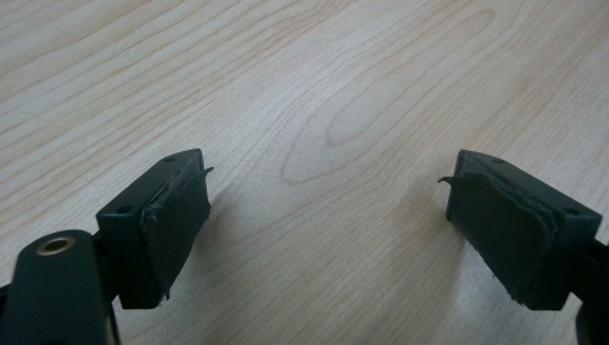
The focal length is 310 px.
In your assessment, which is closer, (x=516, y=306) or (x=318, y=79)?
(x=516, y=306)

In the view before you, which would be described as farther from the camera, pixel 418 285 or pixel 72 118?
pixel 72 118

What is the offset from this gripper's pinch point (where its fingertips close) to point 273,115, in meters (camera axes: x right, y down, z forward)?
(-0.021, -0.029, 0.006)

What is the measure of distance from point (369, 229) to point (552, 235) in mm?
52

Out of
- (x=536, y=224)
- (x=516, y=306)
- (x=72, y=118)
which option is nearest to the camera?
(x=536, y=224)

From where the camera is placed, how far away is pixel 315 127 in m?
0.118

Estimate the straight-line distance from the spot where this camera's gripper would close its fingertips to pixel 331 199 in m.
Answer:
0.005

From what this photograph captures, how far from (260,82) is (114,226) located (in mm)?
82

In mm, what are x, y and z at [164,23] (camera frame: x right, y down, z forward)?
(-63, -67, 139)

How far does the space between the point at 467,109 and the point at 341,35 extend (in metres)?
0.062

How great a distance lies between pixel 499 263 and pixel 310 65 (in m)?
0.097

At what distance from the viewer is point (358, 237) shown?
10.4 centimetres

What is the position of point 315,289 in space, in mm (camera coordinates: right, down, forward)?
(3, 37, 98)

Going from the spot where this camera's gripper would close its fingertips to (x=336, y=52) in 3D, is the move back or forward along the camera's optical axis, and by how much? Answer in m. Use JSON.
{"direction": "forward", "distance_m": 0.019}

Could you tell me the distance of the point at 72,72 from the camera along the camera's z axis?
5.06 inches

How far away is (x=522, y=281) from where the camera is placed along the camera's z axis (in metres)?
0.069

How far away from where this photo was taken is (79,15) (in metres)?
0.142

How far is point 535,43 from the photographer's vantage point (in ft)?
0.445

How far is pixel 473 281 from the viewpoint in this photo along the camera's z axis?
10.0cm

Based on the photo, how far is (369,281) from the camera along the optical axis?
9.9cm

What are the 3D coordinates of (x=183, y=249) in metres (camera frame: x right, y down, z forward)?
(-0.031, 0.019, 0.079)

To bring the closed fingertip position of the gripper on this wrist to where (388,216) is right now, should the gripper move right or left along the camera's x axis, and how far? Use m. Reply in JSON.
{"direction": "right", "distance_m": 0.019}

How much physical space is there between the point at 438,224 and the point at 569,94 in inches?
3.19

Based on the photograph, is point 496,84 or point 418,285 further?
point 496,84

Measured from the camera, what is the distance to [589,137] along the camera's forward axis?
119 mm

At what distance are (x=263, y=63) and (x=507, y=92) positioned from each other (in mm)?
100

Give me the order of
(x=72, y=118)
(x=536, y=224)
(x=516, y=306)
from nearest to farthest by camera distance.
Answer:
(x=536, y=224) → (x=516, y=306) → (x=72, y=118)
